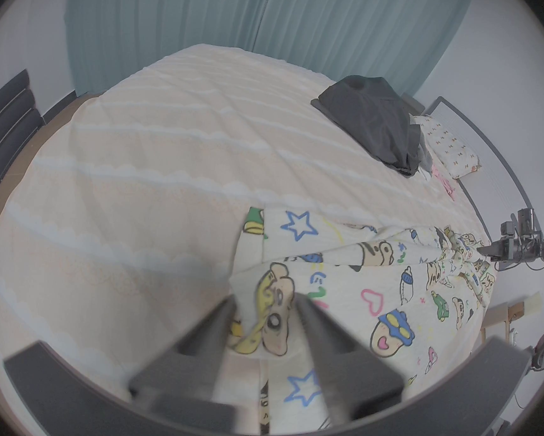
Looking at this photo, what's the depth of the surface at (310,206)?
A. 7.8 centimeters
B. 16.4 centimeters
B
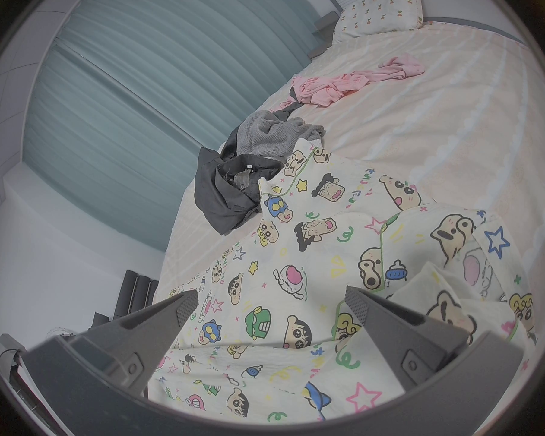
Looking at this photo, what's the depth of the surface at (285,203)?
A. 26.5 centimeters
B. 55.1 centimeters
A
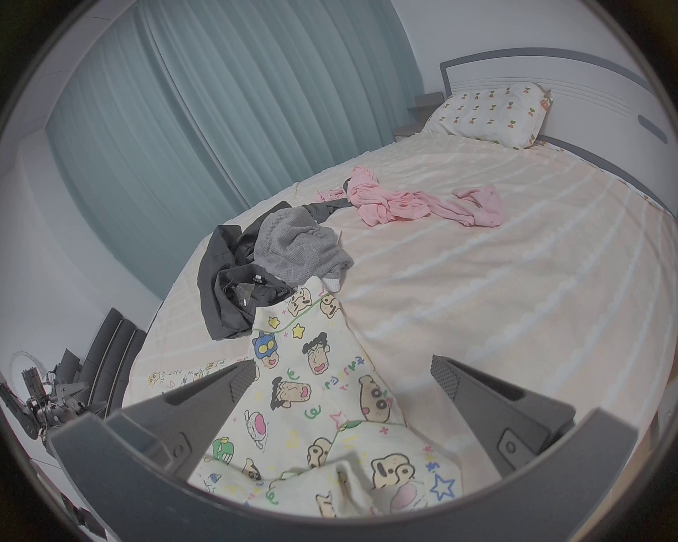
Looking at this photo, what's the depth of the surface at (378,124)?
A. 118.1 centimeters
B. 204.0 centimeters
A
